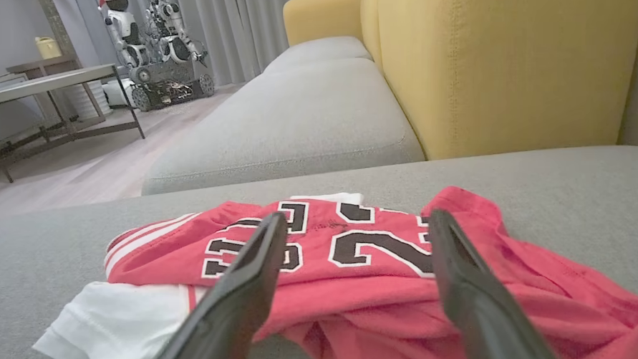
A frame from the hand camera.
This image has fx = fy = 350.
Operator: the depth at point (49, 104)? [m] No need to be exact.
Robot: 2.75 m
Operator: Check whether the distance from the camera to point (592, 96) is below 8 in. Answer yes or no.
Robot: no
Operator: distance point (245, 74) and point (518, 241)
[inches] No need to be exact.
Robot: 152 in
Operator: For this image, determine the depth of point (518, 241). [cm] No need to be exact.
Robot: 24 cm
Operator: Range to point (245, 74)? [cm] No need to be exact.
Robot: 381 cm
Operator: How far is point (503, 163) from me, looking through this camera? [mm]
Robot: 411 mm
